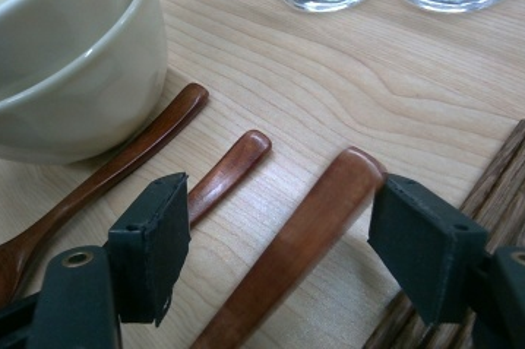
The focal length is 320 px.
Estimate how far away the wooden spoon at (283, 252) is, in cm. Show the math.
Physical size: about 1.7 cm
Endpoints: (271, 243), (307, 271)
Size in pixels = sqrt((307 - 271)^2 + (271 - 243)^2) = 46 px
Distance = focal length * physical size / size in pixels = 320 * 1.7 / 46 = 11.8 cm
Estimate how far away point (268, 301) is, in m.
0.116
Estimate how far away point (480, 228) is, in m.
0.066
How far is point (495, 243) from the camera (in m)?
0.111
